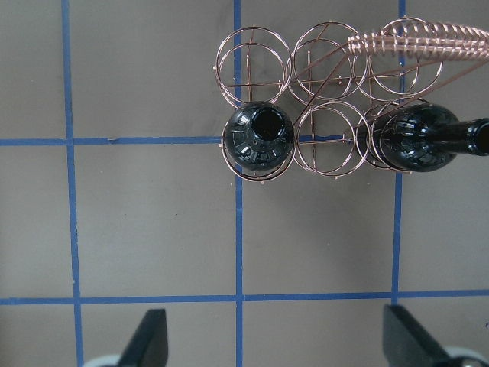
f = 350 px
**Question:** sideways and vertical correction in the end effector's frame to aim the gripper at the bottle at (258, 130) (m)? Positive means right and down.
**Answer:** [-0.003, -0.088]

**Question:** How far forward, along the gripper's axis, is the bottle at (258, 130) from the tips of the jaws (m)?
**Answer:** 0.112

